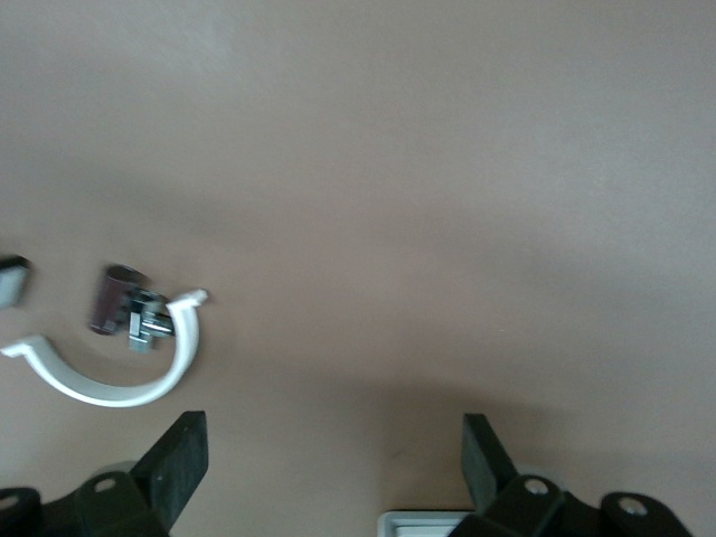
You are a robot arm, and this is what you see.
Between pixel <634, 48> and pixel <38, 294>, the one closer to the camera is pixel <634, 48>.
In camera coordinates, pixel <564, 368> has a depth of 442 mm.
The distance between the camera and pixel <76, 156> comes out to 372 mm.
Judging by eye, pixel <21, 452> is 469 mm from the camera.
Along the camera's viewing axis, pixel <318, 247> is 399 mm out.
